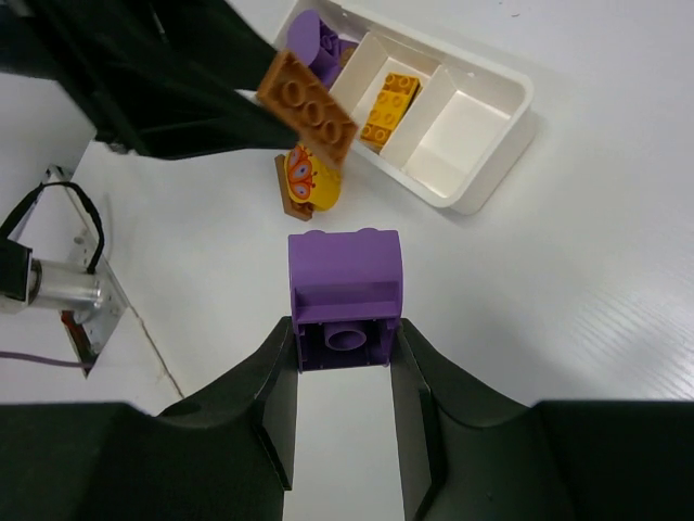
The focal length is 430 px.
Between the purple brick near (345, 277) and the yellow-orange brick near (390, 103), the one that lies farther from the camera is the yellow-orange brick.
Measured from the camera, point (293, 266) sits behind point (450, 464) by 5.4 centimeters.
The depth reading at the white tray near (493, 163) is 28.0 centimeters.
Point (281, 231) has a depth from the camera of 43.9 centimeters.
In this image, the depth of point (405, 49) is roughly 35.2 centimeters.
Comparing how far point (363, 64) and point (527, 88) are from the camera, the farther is point (363, 64).
